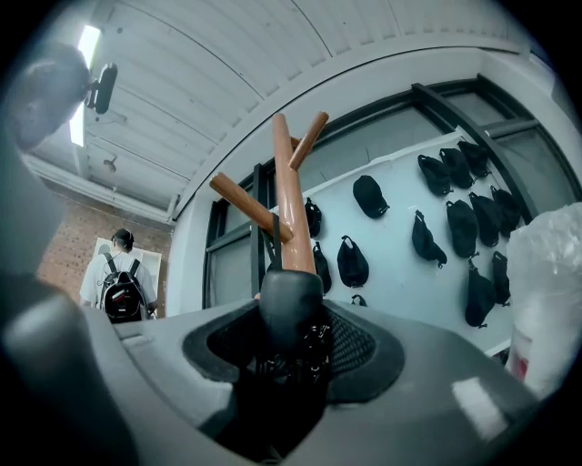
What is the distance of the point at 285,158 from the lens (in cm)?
18.6

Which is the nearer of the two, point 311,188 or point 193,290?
point 311,188

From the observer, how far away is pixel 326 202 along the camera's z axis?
868 mm

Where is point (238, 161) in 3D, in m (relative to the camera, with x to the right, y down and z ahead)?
(-0.538, -0.734, 1.274)

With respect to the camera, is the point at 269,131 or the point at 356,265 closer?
the point at 356,265

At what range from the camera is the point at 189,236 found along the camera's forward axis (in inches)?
55.16

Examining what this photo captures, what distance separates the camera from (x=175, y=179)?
5.285 feet

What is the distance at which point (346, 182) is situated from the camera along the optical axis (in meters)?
0.818

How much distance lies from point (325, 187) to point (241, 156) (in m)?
0.909

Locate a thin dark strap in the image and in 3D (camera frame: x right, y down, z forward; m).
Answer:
[276,238], at (-0.012, 0.005, 0.114)

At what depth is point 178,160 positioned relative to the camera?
136.1 cm

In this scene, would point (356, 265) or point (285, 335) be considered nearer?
point (285, 335)

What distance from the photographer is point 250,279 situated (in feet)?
3.363

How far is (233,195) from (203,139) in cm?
175.6

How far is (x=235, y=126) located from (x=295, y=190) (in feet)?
5.120

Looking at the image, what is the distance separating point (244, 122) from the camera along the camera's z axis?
110.8 centimetres

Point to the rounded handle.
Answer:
(291, 304)

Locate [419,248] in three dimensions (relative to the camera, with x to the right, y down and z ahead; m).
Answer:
(0.569, 0.066, 0.479)

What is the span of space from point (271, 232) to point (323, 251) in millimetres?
713
